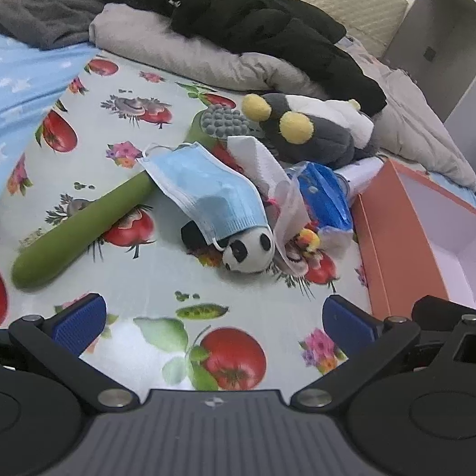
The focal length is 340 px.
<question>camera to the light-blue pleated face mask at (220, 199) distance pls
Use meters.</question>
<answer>0.356 m.</answer>
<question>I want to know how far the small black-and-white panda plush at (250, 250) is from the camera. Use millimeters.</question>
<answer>353 mm.</answer>
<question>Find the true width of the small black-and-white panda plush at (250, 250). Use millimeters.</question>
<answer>53 mm.</answer>
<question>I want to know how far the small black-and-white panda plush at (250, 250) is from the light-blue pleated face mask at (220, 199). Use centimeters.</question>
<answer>6.2 cm.</answer>
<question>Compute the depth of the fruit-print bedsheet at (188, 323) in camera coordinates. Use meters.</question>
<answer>0.318 m.</answer>
